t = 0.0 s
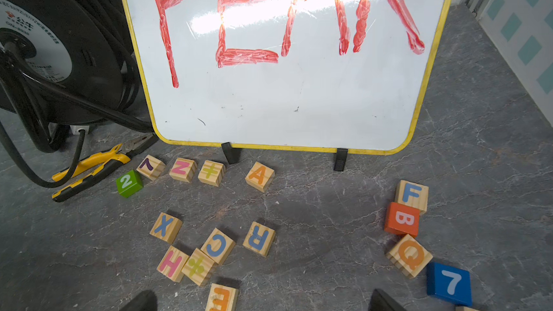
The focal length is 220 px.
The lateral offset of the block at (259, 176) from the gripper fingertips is 0.7 centimeters left.
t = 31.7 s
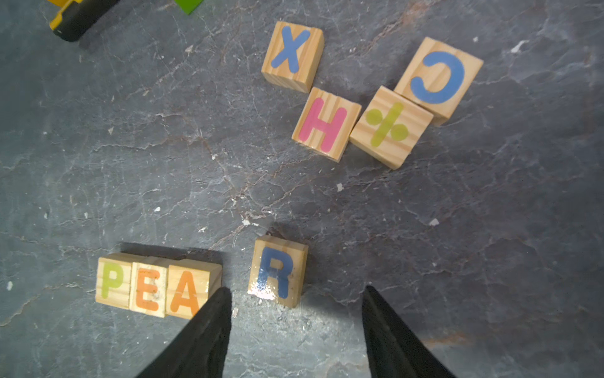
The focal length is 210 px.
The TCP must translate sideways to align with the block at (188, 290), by 6.8 centimeters left.
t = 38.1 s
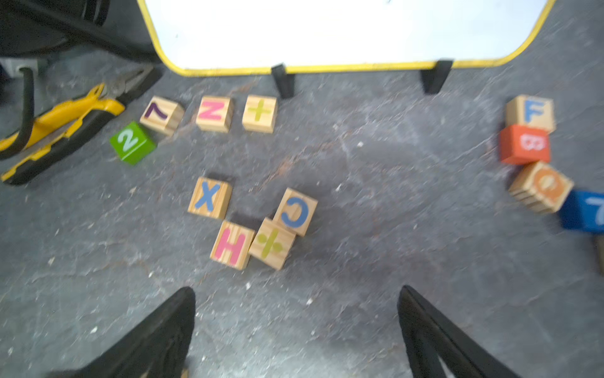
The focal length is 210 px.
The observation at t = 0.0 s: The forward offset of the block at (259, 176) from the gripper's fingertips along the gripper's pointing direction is 21.0 centimeters.
